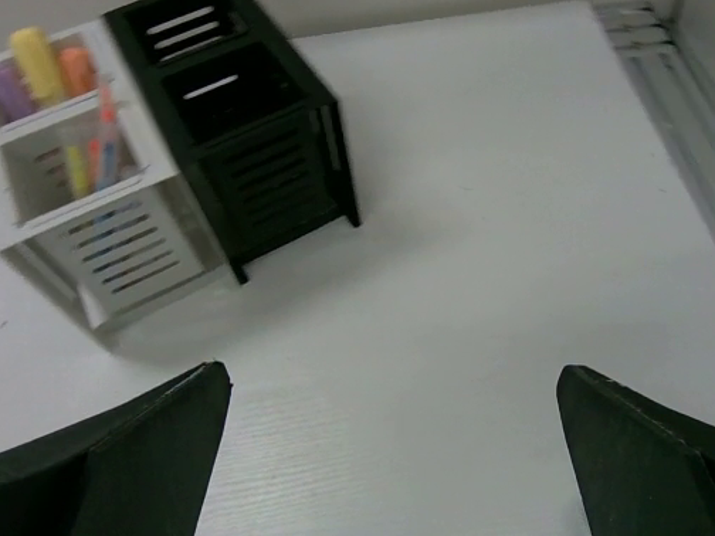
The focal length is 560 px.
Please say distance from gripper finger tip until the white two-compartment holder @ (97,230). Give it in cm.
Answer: 26 cm
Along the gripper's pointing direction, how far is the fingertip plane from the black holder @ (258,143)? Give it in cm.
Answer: 22 cm
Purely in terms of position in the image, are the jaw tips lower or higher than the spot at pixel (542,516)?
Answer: higher
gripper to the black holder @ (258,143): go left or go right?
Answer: left
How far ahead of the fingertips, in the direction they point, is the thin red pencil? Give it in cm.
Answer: 23 cm
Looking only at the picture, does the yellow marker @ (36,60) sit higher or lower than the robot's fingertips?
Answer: higher
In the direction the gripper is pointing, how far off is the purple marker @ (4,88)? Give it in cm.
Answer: 28 cm
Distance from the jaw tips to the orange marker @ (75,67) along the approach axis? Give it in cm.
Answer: 30 cm
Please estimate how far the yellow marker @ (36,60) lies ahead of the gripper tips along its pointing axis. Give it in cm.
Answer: 29 cm
